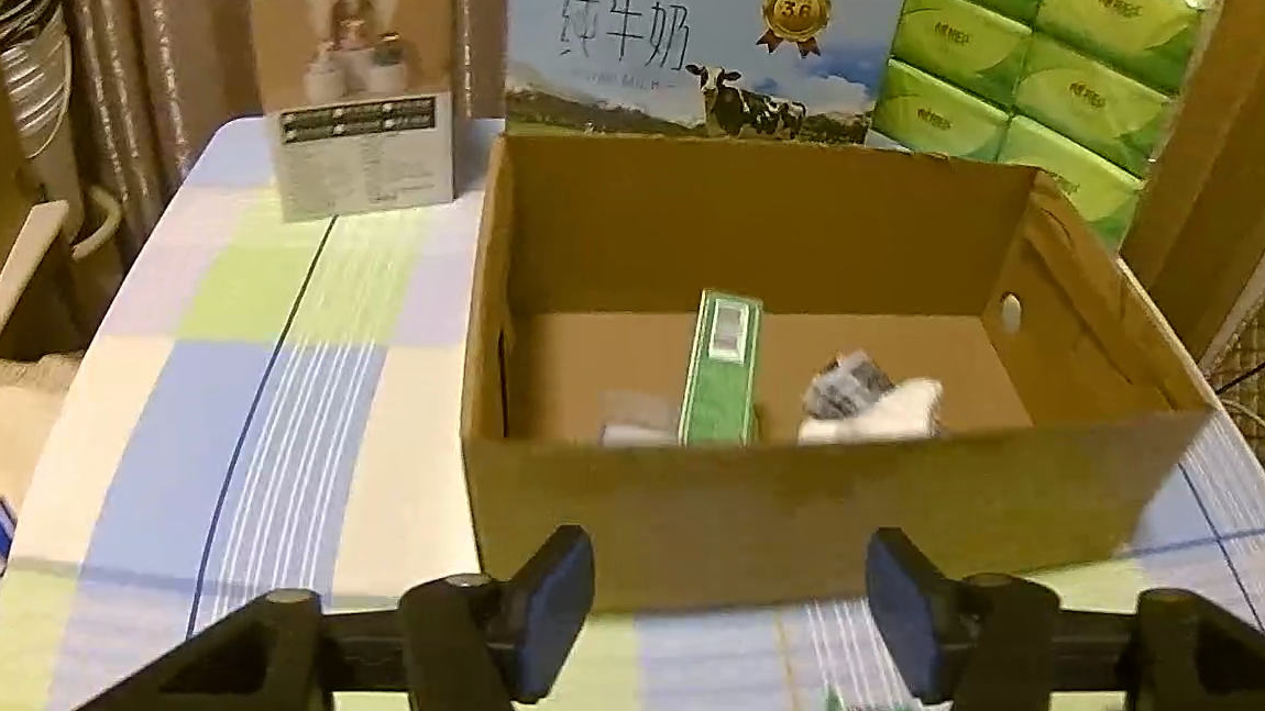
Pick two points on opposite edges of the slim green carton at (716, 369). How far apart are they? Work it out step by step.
Real span ≈ 3.1 cm
Opposite edges: (687, 368), (756, 371)
Span in the image = √((756 - 687)² + (371 - 368)²) = 69 px
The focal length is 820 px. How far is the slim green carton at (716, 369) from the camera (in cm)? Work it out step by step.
Distance from the camera = focal length · real span / span in the image = 820 · 3.1 / 69 = 36.8 cm
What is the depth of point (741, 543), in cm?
33.2
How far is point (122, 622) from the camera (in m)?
0.298
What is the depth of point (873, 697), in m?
0.355
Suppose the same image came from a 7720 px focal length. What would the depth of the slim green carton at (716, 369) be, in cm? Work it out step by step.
Distance from the camera = focal length · real span / span in the image = 7720 · 3.1 / 69 = 346.8 cm
